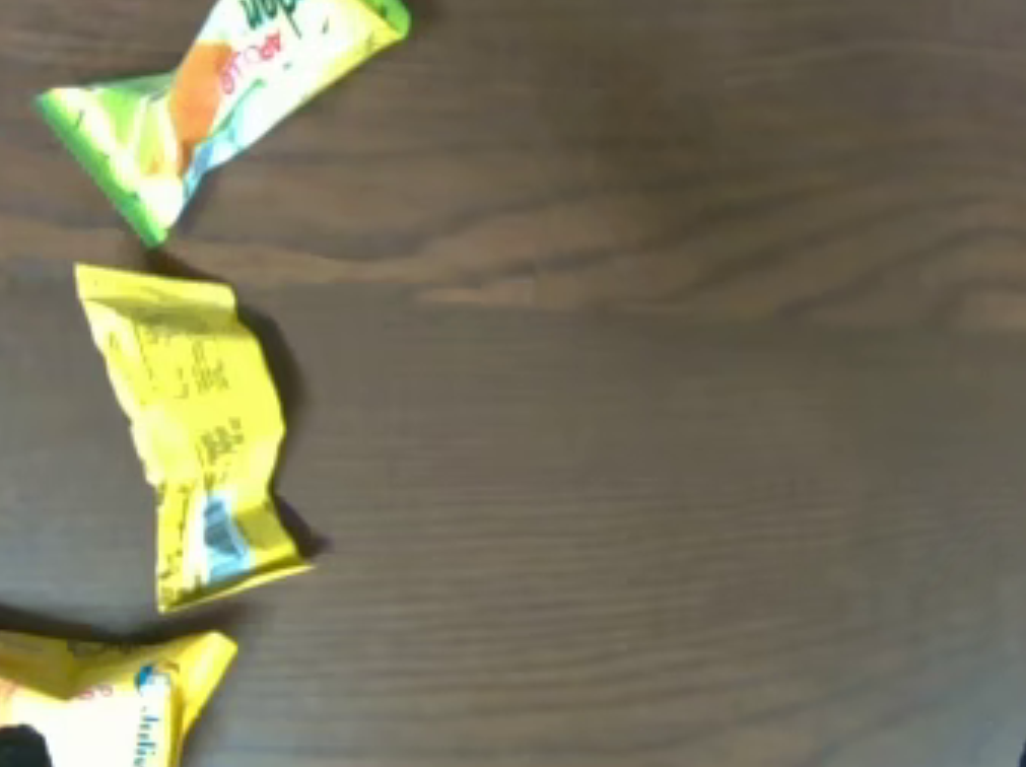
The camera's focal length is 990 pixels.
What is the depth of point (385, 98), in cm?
36.4
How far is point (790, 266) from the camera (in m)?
0.40
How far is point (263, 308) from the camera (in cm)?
34.9
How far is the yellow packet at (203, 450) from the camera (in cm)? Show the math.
Physical size ≈ 10.6 cm
Opposite edges: (160, 277), (239, 590)
Apparent size = sqrt((239 - 160)^2 + (590 - 277)^2) = 323 px
Distance from the camera = focal length * physical size / apparent size = 990 * 10.6 / 323 = 32.5 cm
